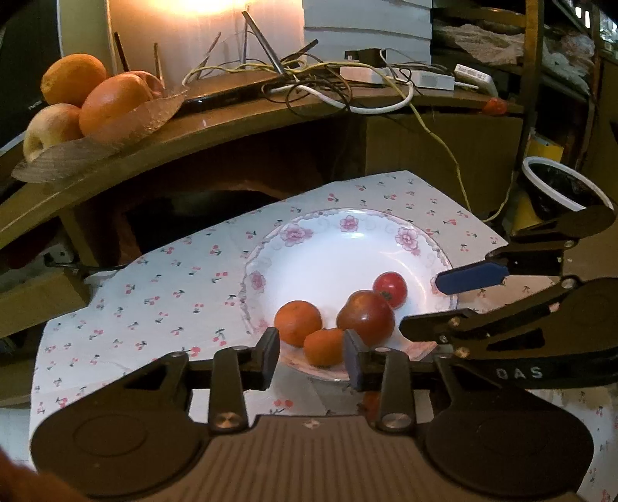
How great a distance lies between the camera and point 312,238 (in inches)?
11.40

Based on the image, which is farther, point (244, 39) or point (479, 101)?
point (244, 39)

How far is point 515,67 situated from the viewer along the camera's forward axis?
0.402 metres

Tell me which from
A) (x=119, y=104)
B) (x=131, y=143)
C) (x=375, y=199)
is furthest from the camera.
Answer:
(x=375, y=199)

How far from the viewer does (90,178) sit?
0.215 metres

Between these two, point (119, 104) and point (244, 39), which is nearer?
point (119, 104)

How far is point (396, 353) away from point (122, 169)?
0.289m

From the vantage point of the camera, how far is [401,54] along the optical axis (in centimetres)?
58.9

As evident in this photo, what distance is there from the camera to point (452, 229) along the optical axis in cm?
31.0

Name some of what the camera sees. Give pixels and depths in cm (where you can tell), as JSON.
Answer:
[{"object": "smaller tangerine", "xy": [325, 346], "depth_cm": 18.1}, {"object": "cherry-print cloth", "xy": [174, 290], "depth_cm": 27.5}, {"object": "larger tangerine", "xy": [297, 323], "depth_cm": 20.2}, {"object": "red tomato", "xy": [390, 289], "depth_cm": 22.0}, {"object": "dark red fruit", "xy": [365, 323], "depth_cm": 19.2}, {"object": "white-rimmed bin", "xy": [560, 185]}]

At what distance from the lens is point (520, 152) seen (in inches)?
20.16

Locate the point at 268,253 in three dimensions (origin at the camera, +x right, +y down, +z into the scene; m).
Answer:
(-0.039, -0.013, 0.267)

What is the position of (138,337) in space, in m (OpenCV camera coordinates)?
(-0.165, 0.067, 0.234)

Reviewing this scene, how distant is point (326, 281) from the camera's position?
10.37 inches

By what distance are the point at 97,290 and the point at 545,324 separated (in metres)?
0.403

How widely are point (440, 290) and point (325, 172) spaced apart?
34.8 cm

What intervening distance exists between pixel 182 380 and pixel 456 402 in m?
0.080

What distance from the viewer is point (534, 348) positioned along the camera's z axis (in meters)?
0.076
